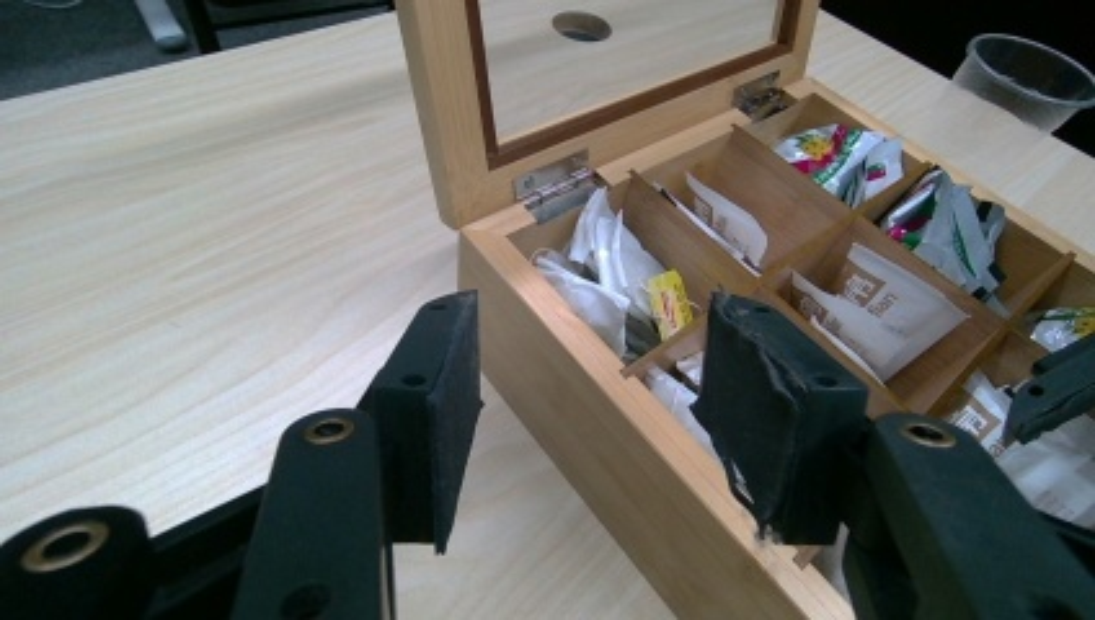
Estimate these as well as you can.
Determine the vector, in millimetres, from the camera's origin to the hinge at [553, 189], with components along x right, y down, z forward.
(3, -48, 224)
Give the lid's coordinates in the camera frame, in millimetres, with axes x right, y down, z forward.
(0, -87, 214)
